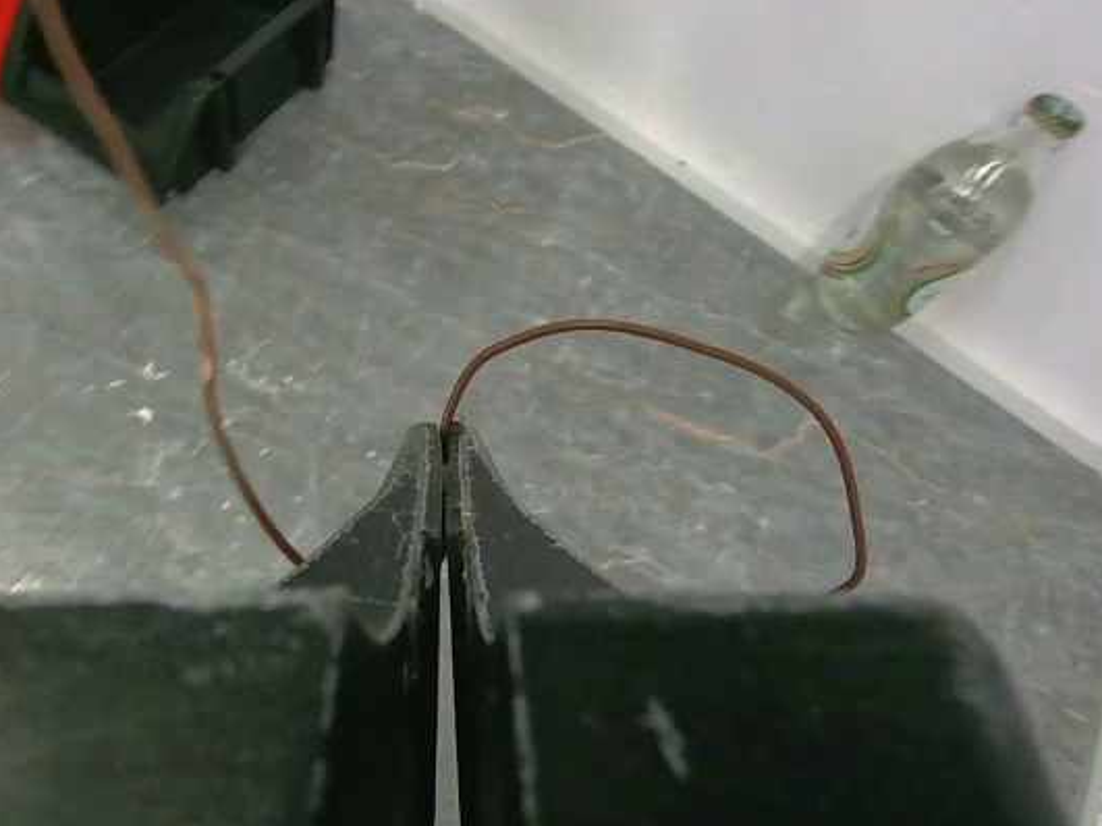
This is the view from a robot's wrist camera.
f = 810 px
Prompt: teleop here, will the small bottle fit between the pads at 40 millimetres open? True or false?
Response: false

